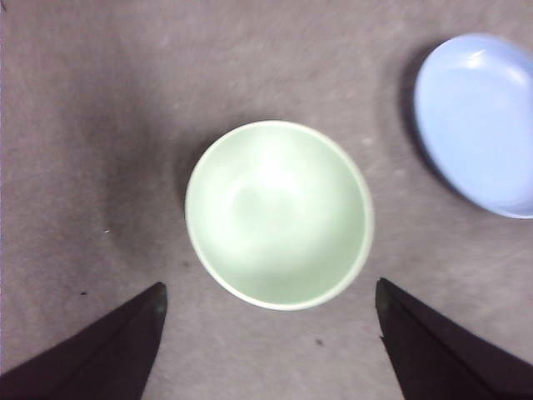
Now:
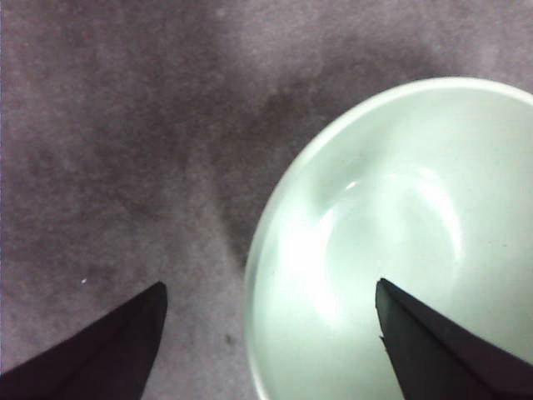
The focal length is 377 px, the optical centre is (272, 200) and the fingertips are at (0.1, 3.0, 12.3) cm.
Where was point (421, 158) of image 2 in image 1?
[274, 162]
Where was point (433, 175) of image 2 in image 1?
[283, 171]
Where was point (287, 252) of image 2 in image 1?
[211, 205]
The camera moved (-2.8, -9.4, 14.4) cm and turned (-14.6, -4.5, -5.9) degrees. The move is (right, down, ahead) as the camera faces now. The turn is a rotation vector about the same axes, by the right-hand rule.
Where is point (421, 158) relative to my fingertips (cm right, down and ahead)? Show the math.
Match in image 1: (274, 162)
Lens distortion: small
Corrected for the turn = (274, 162) rotated by (14.6, 4.5, 5.9) degrees = (314, 62)
Shift in x = 314 − 421 = -107 px
Pixels from centre = 314 − 272 = 42 px
Depth = (focal length × move right − pixels from centre × move ahead) / shift = (377 × (-2.8) − 42 × 14.4) / (-107) = (-1055.6 − 604.8) / (-107) = -1660.4 / (-107) = 15.5 cm
Right of the camera = (x − centre x) × depth / focal length = (421 − 272) × 15.5 / 377 = 6.1 cm
Down from the camera = (y − centre y) × depth / focal length = (158 − 200) × 15.5 / 377 = -1.7 cm
From the fingertips = (right, down, depth) − fingertips = (6.1, -1.7, 15.5) − (0.1, 3.0, 12.3) = (6.0, -4.7, 3.2) cm
Between the fingers? no
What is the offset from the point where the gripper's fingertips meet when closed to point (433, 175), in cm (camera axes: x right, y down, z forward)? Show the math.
Match in image 1: (283, 171)
Lens distortion: small
Corrected for the turn = (283, 171) rotated by (14.6, 4.5, 5.9) degrees = (323, 73)
Shift in x = 323 − 433 = -110 px
Pixels from centre = 323 − 272 = 51 px
Depth = (focal length × move right − pixels from centre × move ahead) / shift = (377 × (-2.8) − 51 × 14.4) / (-110) = (-1055.6 − 734.4) / (-110) = -1790 / (-110) = 16.3 cm
Right of the camera = (x − centre x) × depth / focal length = (433 − 272) × 16.3 / 377 = 7.0 cm
Down from the camera = (y − centre y) × depth / focal length = (175 − 200) × 16.3 / 377 = -1.1 cm
From the fingertips = (right, down, depth) − fingertips = (7.0, -1.1, 16.3) − (0.1, 3.0, 12.3) = (6.9, -4.1, 4.0) cm
Between the fingers? no
